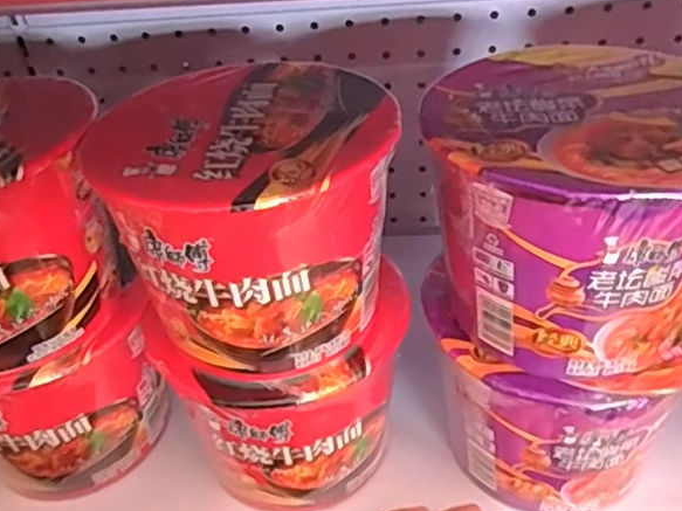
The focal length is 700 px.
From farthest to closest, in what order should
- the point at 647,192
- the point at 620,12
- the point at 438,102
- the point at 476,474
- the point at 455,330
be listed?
1. the point at 620,12
2. the point at 476,474
3. the point at 455,330
4. the point at 438,102
5. the point at 647,192

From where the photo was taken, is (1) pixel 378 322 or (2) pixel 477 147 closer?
(2) pixel 477 147

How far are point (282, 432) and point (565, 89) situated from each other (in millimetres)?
200

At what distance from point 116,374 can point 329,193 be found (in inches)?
7.11

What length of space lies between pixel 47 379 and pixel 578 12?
0.400 metres

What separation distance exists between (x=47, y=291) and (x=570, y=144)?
0.233 metres

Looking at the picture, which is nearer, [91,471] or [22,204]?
[22,204]

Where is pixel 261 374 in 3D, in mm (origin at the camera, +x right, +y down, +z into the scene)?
(-36, 53, 315)

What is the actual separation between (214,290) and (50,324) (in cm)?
9.9

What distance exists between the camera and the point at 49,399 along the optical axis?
341 millimetres

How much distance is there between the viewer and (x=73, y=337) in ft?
1.107

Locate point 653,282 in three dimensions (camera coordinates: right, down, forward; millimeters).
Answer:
(117, 10, 265)

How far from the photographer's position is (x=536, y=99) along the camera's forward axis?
29.8 cm

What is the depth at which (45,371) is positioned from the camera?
1.093 ft

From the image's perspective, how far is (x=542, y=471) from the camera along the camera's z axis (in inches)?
13.47

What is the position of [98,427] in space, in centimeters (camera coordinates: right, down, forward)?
(-12.9, 9.1, 37.1)

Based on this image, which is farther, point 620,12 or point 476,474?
point 620,12

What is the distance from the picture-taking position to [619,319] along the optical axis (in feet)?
0.915

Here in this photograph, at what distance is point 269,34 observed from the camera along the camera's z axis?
19.42 inches

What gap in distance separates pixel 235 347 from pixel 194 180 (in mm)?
79

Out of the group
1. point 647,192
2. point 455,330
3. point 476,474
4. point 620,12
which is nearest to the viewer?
point 647,192

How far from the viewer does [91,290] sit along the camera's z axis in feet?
1.105

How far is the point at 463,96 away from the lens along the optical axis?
0.303 m
